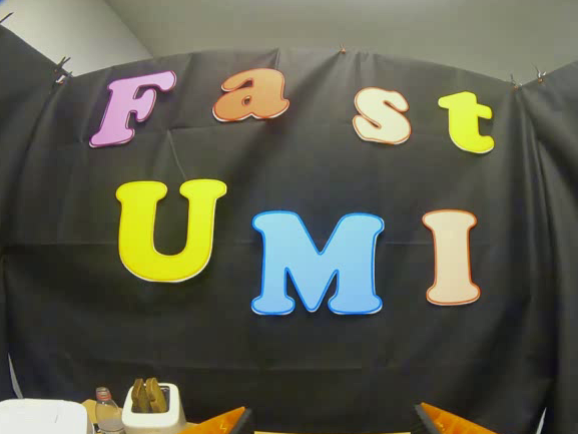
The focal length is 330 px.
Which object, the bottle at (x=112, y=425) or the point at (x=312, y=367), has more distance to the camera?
the point at (x=312, y=367)

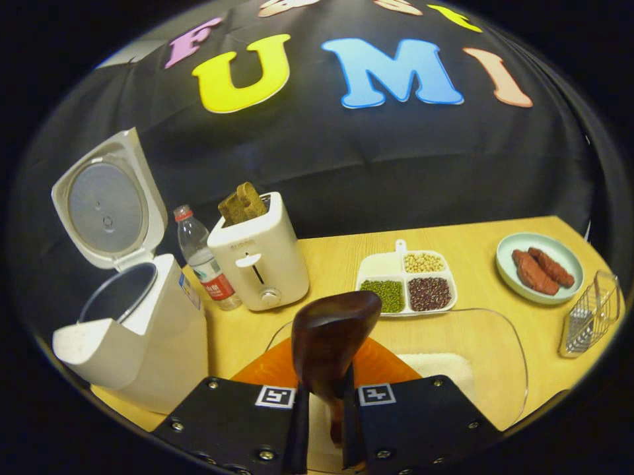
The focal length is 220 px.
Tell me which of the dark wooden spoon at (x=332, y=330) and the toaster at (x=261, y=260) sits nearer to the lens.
the dark wooden spoon

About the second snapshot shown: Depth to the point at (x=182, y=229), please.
28.7 cm

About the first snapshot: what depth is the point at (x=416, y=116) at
94.1 cm

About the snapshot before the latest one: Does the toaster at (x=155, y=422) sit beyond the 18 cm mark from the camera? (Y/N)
Y

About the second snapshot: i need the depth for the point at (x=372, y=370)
8.1 cm

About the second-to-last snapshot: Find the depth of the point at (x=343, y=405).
71.2 cm

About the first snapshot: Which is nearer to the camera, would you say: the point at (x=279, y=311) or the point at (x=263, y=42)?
the point at (x=279, y=311)

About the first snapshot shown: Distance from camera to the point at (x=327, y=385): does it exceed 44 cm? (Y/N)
Y

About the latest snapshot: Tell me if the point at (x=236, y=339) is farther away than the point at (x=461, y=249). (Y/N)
N

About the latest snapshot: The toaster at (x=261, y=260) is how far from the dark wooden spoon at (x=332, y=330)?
24.4 cm

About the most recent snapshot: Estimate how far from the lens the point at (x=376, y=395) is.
5.7 cm

